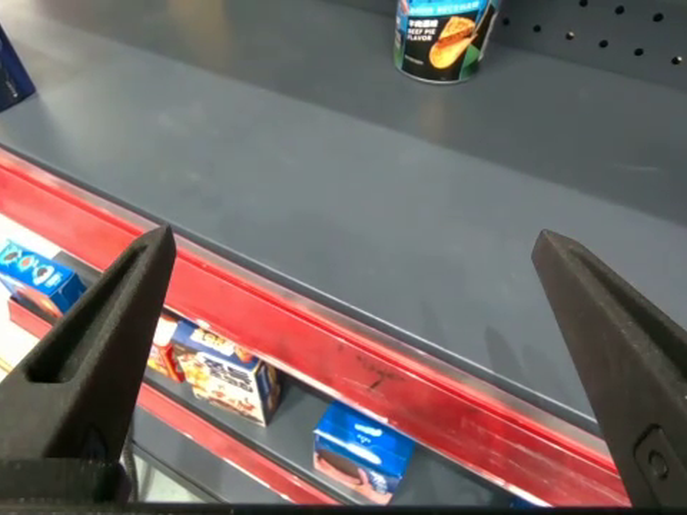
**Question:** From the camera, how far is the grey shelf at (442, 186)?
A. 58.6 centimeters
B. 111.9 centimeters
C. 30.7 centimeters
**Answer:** C

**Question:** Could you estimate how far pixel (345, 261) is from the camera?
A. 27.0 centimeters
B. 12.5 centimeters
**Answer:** A

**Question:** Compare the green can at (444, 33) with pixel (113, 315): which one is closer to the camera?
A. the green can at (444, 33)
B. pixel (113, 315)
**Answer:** B

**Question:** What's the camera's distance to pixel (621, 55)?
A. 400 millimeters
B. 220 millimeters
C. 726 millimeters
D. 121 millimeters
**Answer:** A

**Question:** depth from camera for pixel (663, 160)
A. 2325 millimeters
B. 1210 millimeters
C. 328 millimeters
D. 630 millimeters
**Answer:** C

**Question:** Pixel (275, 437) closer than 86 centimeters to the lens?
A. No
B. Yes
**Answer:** B

